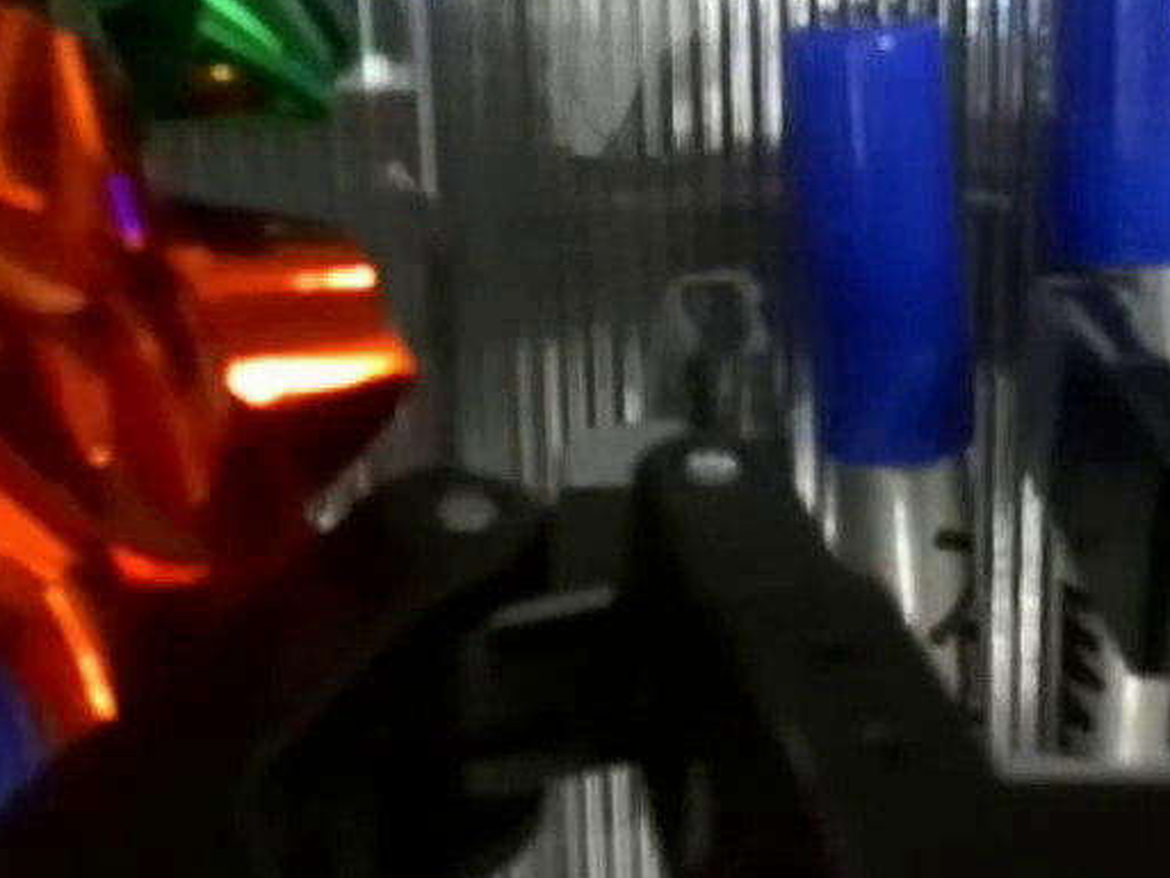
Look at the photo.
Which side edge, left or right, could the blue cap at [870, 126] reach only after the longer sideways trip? left
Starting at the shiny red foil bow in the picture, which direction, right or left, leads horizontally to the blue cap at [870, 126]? right
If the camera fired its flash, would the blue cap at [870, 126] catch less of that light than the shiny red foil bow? yes
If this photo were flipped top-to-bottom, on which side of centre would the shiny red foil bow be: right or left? left
